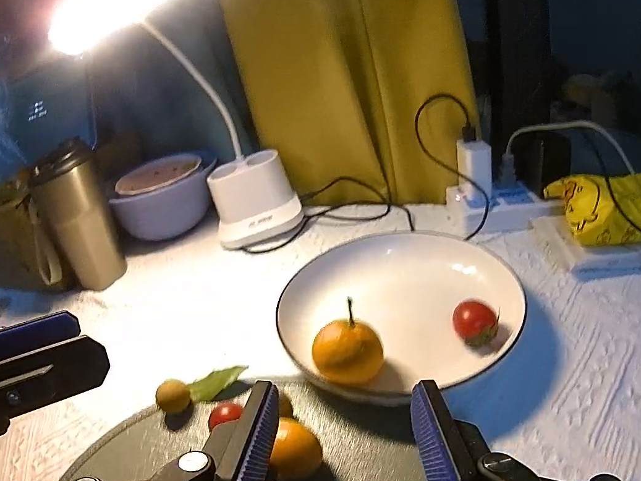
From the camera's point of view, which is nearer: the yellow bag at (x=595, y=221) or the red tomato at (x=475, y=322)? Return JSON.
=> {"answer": "red tomato"}
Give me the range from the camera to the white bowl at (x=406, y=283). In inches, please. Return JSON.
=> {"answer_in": 12.4}
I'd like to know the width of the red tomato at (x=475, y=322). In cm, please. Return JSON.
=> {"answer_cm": 3.2}
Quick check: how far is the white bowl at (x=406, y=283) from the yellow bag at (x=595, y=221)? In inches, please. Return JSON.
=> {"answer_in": 7.1}
